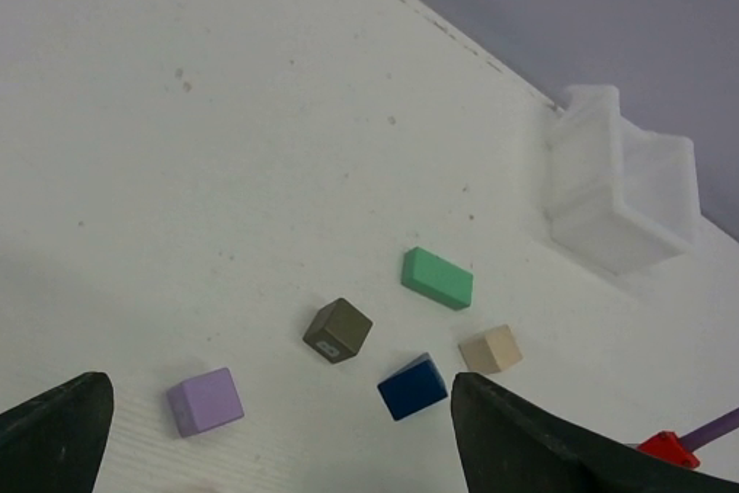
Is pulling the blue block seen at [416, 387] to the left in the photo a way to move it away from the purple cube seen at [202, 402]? no
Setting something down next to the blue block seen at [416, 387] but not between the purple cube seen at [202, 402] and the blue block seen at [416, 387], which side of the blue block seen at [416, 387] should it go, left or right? right
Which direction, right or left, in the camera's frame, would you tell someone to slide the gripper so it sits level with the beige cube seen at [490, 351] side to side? right
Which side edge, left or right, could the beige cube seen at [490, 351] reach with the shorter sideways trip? right
